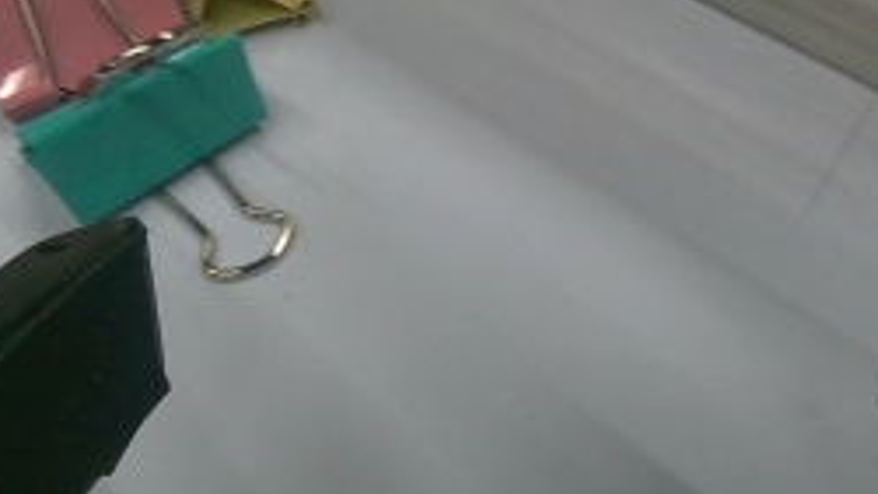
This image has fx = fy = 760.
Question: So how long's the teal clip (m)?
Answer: about 0.041 m

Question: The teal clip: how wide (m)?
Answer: about 0.021 m

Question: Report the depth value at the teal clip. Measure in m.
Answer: about 0.138 m

